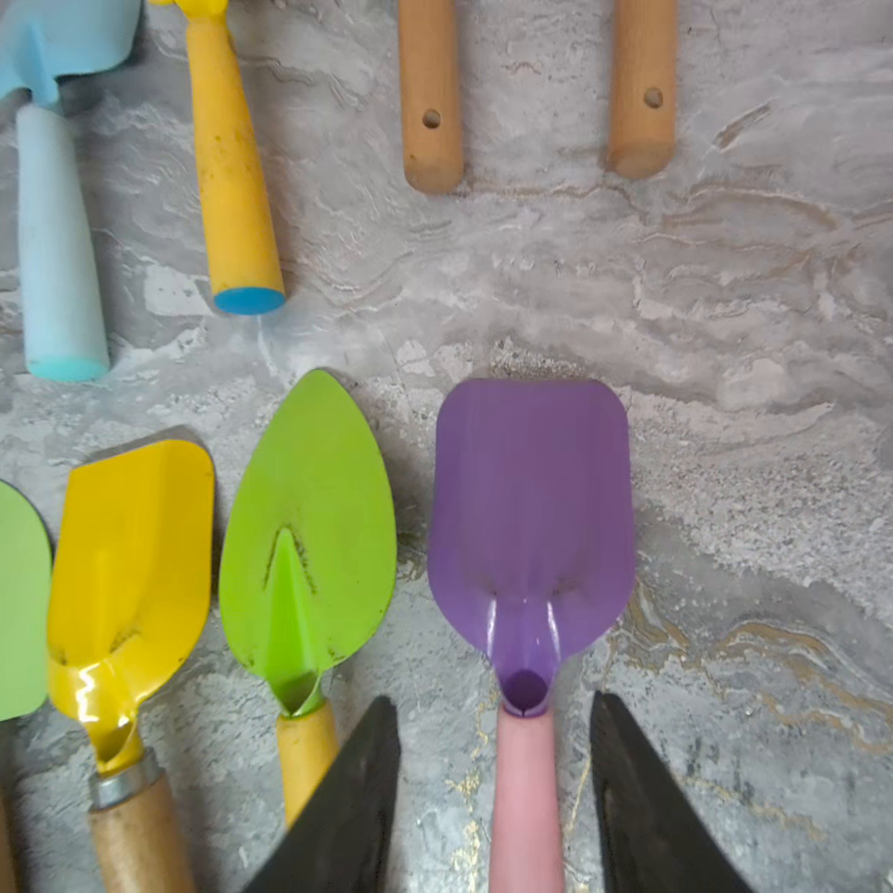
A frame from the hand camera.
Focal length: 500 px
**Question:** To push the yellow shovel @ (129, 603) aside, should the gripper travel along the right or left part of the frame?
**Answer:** Left.

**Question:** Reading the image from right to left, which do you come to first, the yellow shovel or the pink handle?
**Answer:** The pink handle.

